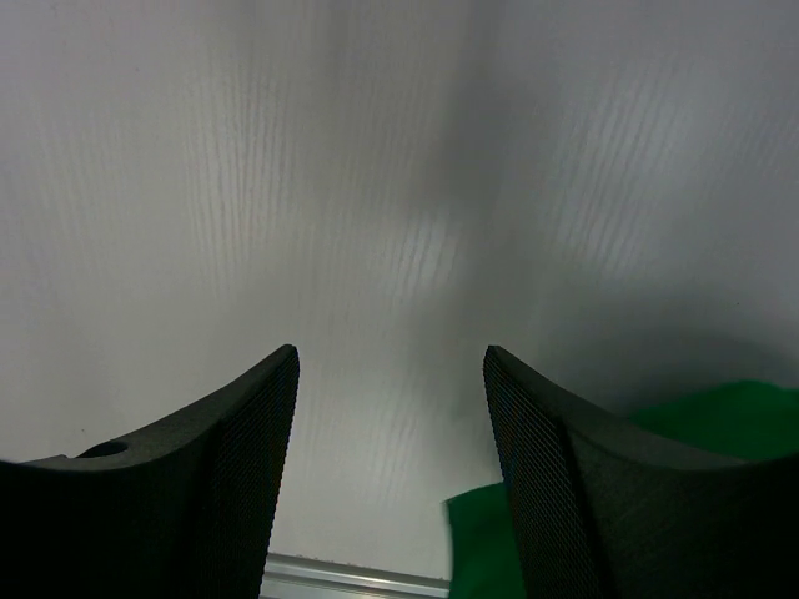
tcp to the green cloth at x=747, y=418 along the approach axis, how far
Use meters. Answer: 0.010 meters
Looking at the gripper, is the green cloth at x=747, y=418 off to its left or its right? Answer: right
